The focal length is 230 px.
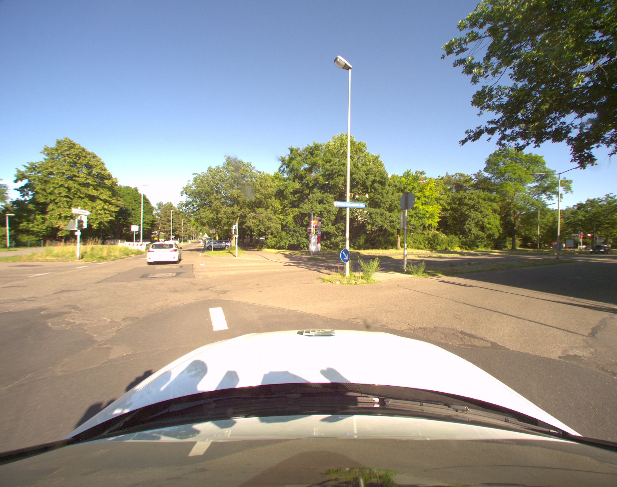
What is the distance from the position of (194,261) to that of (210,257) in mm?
4765

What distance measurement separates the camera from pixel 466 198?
46.2m

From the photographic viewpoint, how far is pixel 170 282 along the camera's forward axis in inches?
319

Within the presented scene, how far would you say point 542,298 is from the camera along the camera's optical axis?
7.09 meters

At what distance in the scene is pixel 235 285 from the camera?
7.84 metres

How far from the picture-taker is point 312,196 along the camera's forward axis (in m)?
32.3

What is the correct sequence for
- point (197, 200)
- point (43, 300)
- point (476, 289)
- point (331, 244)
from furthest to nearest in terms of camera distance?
point (331, 244) → point (197, 200) → point (476, 289) → point (43, 300)

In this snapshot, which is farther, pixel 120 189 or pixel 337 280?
pixel 120 189

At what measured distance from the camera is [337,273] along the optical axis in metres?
10.4

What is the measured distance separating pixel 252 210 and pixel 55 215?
32.9 meters

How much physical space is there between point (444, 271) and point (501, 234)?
57.5 meters

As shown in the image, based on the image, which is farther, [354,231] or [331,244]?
[354,231]

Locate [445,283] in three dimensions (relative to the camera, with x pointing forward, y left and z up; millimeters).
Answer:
(9049, -5188, -1608)

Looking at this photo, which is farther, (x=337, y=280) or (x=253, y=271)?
(x=253, y=271)

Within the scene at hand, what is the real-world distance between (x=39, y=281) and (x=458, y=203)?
187 feet

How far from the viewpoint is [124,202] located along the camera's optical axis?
177 ft

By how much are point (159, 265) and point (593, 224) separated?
89.3 m

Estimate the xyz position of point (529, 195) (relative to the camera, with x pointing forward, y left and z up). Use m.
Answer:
(48.15, -45.26, 9.61)

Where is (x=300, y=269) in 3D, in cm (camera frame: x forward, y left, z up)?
(1288, 68, -151)

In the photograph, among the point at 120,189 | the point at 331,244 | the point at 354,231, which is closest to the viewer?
the point at 331,244

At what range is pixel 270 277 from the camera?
9682 mm

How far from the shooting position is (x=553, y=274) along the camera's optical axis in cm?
1253

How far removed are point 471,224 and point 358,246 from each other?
26.1 m
